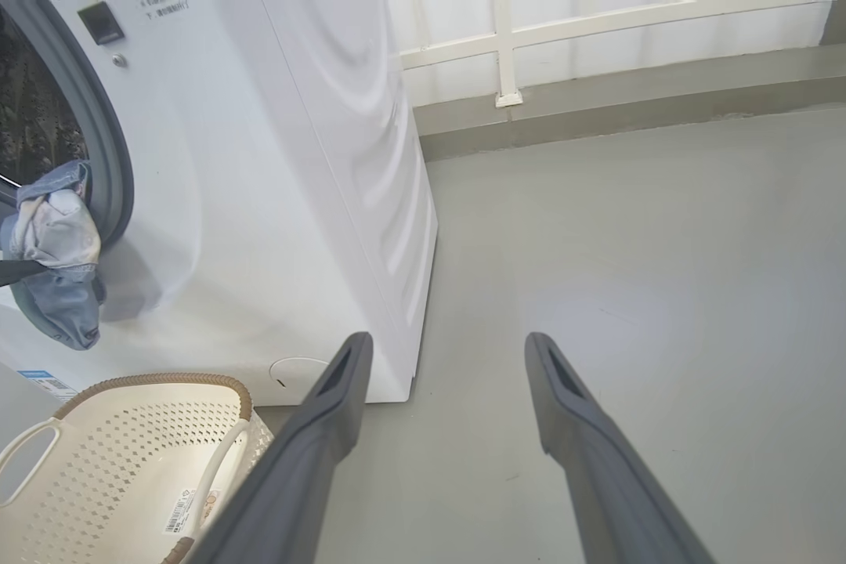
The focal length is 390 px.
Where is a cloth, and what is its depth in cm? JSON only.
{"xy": [48, 233], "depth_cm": 30.5}
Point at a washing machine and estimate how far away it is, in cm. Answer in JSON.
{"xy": [225, 103], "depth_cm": 23.4}
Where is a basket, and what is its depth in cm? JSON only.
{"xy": [163, 437], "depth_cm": 49.8}
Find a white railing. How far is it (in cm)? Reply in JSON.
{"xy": [500, 41], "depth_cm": 86.9}
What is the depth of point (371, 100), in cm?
41.2
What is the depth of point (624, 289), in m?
0.553
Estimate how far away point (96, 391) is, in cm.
44.6
